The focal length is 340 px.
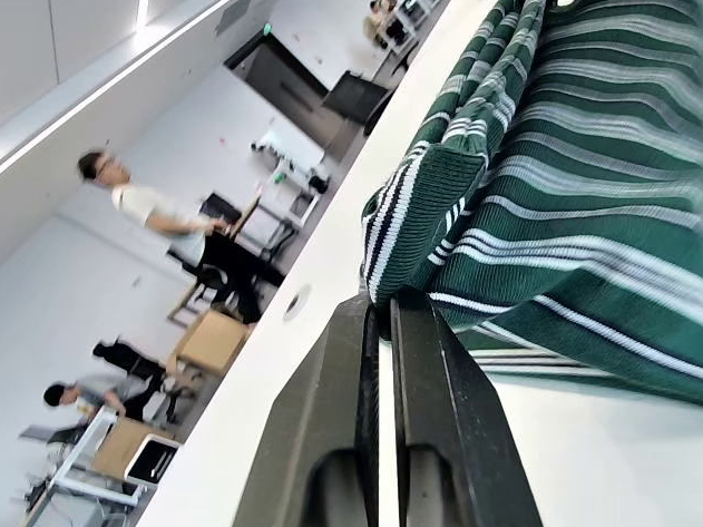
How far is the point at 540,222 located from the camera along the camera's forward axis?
0.354 feet

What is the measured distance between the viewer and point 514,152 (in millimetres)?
127

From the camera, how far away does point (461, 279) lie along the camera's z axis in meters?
0.09

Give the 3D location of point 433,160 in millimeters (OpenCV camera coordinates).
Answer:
(19, -23, 78)

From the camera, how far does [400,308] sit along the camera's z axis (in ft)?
0.25

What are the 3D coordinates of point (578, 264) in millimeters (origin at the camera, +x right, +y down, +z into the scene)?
(68, 0, 98)

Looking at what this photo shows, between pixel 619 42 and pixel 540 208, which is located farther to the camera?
pixel 619 42

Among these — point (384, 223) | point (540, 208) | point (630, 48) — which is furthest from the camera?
point (630, 48)

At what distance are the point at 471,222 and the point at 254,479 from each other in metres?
0.08

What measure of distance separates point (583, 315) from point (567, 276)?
0.040 ft

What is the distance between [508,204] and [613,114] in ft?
0.26

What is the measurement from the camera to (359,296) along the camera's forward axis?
84 mm

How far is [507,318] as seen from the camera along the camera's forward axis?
0.10 m

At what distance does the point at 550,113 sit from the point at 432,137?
7.2 centimetres

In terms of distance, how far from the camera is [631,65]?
0.15 meters

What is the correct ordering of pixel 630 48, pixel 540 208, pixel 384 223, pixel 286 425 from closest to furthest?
pixel 286 425 < pixel 384 223 < pixel 540 208 < pixel 630 48

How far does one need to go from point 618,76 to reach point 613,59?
11mm

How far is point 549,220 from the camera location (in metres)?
0.11

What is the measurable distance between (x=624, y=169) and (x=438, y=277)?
92 mm

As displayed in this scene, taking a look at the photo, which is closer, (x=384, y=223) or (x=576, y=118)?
(x=384, y=223)

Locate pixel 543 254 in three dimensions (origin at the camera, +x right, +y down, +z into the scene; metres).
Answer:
(0.057, -0.003, 0.099)

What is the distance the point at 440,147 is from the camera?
3.11 inches

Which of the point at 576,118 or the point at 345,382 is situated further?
the point at 576,118
